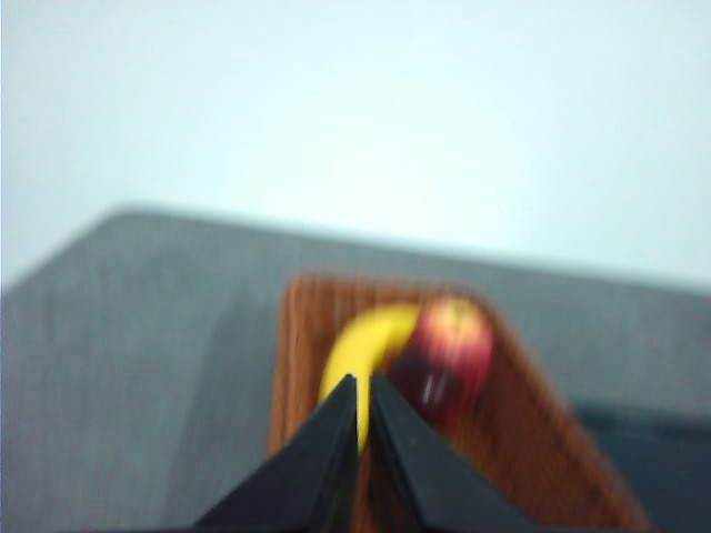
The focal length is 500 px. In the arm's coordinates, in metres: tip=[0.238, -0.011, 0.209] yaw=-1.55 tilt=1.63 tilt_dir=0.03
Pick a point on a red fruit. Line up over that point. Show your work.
Red fruit: at (449, 350)
Where the gripper would land: below the picture
Error right in the picture ≈ 0.080 m
Error up in the picture ≈ 0.234 m
Picture right, in the arm's axes = (cos(yaw), sin(yaw)) = (cos(-1.55), sin(-1.55)) = (0.021, -1.000)
Picture up, in the arm's axes = (-sin(yaw), cos(yaw)) = (1.000, 0.021)
Move = error right × picture right + error up × picture up = 0.080 × (0.021, -1.000) + 0.234 × (1.000, 0.021) = (0.236, -0.075) m
New position = tip + move = (0.238, -0.011) + (0.236, -0.075) = (0.474, -0.086) m
Distance to move = √(0.236² + (-0.075)²) = 0.248 m
Lined up before moving (within 0.02 m)? 0.248 ≥ 0.02, so no
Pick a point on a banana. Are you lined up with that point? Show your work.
Banana: at (362, 339)
Where the gripper would land: below the picture
Error right in the picture ≈ 0.017 m
Error up in the picture ≈ 0.267 m
Picture right, in the arm's axes = (cos(yaw), sin(yaw)) = (cos(-1.55), sin(-1.55)) = (0.021, -1.000)
Picture up, in the arm's axes = (-sin(yaw), cos(yaw)) = (1.000, 0.021)
Move = error right × picture right + error up × picture up = 0.017 × (0.021, -1.000) + 0.267 × (1.000, 0.021) = (0.267, -0.011) m
New position = tip + move = (0.238, -0.011) + (0.267, -0.011) = (0.505, -0.022) m
Distance to move = √(0.267² + (-0.011)²) = 0.267 m
Lined up (within 0.02 m)? 0.267 ≥ 0.02, so no
